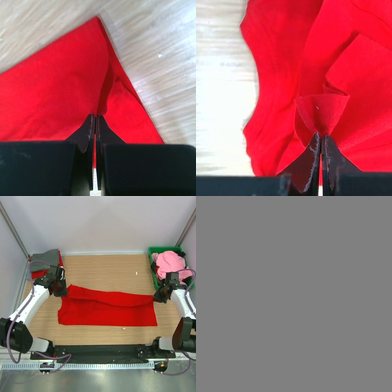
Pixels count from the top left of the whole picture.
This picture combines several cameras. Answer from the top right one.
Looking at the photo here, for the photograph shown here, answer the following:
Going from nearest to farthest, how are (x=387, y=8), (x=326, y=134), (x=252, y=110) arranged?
1. (x=326, y=134)
2. (x=387, y=8)
3. (x=252, y=110)

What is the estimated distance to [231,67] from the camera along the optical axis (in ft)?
0.882

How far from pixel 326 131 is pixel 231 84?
15.8 cm

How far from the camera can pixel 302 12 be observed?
24.8 cm

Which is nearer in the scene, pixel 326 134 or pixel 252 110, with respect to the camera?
pixel 326 134

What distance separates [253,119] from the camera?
11.10 inches

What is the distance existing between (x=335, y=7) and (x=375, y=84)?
96 mm

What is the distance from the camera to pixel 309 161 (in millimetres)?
94

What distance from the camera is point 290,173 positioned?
0.081 meters

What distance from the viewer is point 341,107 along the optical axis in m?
0.161

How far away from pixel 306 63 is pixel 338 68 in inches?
1.50

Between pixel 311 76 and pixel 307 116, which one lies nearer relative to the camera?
pixel 307 116

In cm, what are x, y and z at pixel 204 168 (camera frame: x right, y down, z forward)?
(-11.5, 9.2, 30.8)

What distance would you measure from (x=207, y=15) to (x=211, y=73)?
0.061m

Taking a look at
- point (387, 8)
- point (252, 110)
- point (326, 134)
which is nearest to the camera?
point (326, 134)

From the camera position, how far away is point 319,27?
0.247 m

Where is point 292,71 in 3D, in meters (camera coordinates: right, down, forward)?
(-0.001, -0.030, 0.266)

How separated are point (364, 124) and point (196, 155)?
0.213m

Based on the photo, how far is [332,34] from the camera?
25.1 cm

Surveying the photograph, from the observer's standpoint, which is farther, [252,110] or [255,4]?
[252,110]

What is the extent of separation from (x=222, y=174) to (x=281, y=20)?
211 millimetres

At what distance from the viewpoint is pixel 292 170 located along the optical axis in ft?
0.278

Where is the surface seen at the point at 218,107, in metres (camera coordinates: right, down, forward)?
(-0.089, 0.012, 0.283)
